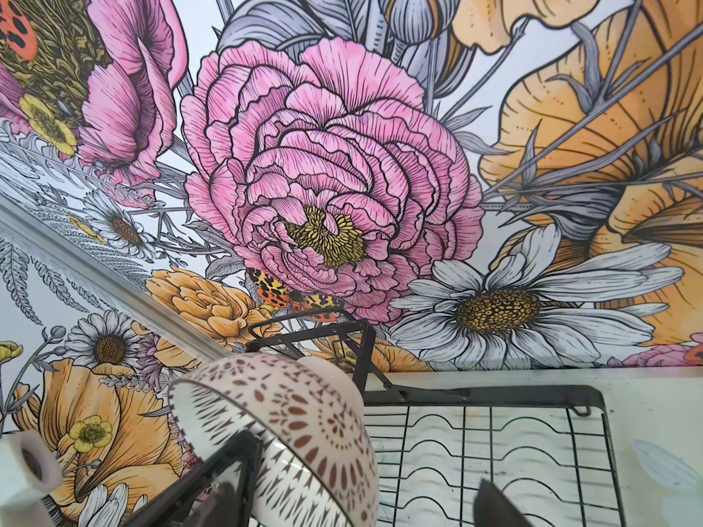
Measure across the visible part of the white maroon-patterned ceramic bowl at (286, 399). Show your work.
Physical size ≈ 9.1 cm
Edges: (220, 359), (374, 526)
Size in the image = sqrt((374 - 220)^2 + (526 - 359)^2) = 227 px
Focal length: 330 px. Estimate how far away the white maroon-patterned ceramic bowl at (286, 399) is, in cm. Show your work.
Depth = focal length * physical size / size in the image = 330 * 9.1 / 227 = 13.2 cm
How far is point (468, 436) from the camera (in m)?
0.451
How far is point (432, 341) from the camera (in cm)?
51.6
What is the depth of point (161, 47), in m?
0.277
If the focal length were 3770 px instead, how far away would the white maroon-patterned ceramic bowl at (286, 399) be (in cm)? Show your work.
Depth = focal length * physical size / size in the image = 3770 * 9.1 / 227 = 151.1 cm
